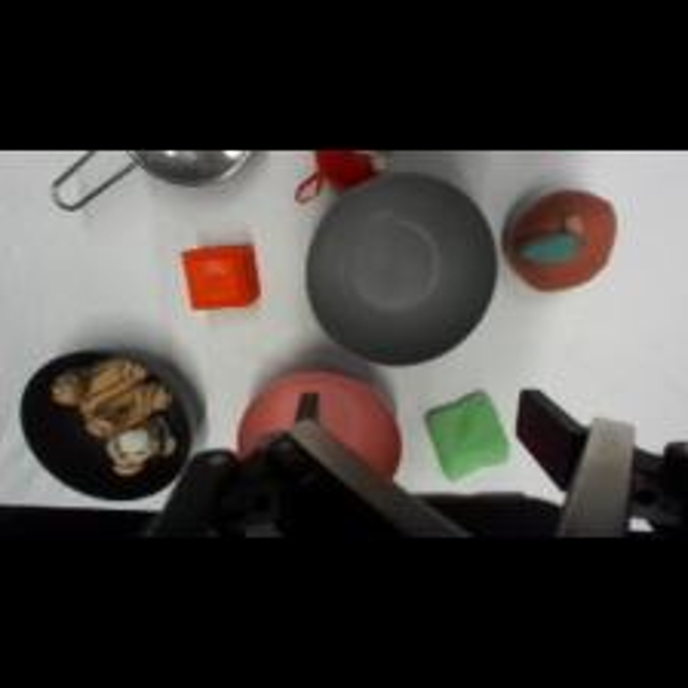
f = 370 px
Measured from the camera, the point at [148, 241] is 39.2 centimeters away.
Of the point at [465, 394] and the point at [594, 259], the shallower in depth is the point at [594, 259].
The range from the camera to the point at [621, 265] is 39.8 centimeters.
The camera depth at the point at [62, 419] is 42.4 centimeters.
From the point at [621, 265] to the point at [62, 419] it is 64.2 centimeters.
The camera depth at the point at [109, 446] is 41.4 centimeters.
